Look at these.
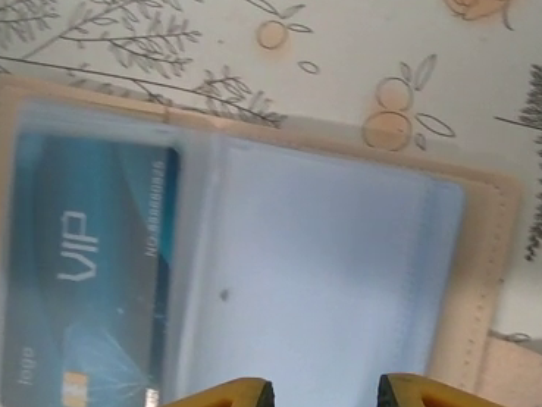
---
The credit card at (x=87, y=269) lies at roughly 18 centimeters from the camera.
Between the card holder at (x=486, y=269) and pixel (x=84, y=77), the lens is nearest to the card holder at (x=486, y=269).
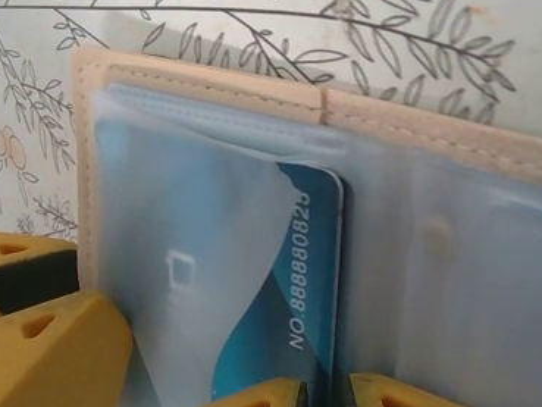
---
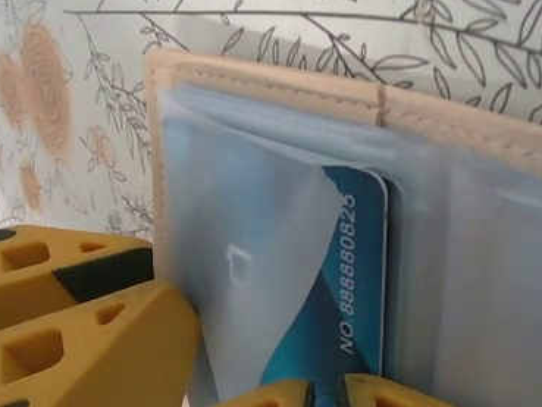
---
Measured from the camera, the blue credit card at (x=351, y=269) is 9 centimeters away.
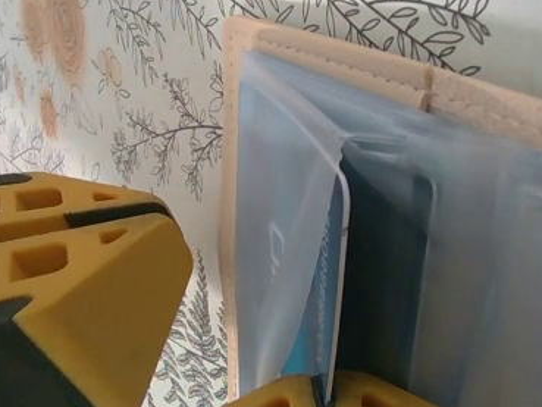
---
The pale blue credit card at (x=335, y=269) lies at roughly 9 centimeters from the camera.
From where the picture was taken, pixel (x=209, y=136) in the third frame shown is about 11 centimeters away.
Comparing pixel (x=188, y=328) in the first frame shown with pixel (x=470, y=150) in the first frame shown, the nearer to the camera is pixel (x=470, y=150) in the first frame shown.
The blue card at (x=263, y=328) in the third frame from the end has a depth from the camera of 10 centimeters.
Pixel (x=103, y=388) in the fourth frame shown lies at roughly 11 centimeters from the camera.
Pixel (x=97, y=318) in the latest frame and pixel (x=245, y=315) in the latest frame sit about 4 centimeters from each other.
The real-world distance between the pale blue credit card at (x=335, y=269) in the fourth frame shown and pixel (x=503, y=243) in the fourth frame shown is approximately 3 centimeters.
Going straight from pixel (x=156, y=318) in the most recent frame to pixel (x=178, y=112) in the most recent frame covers 6 centimeters.
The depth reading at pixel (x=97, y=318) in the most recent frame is 11 centimeters.
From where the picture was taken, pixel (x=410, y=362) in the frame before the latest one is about 9 centimeters away.
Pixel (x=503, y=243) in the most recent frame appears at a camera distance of 7 centimeters.
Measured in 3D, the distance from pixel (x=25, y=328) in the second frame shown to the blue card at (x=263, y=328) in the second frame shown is 4 centimeters.
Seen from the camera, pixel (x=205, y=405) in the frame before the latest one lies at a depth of 13 centimeters.
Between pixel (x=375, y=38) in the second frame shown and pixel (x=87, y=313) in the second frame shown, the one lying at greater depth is pixel (x=87, y=313) in the second frame shown.
